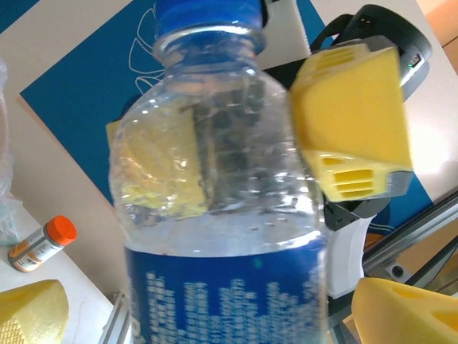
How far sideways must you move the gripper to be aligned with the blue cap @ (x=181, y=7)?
left by 0.007 m
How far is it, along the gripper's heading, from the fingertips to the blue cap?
0.020 m
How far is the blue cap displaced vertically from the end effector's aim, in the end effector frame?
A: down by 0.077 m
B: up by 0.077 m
B: up by 0.077 m
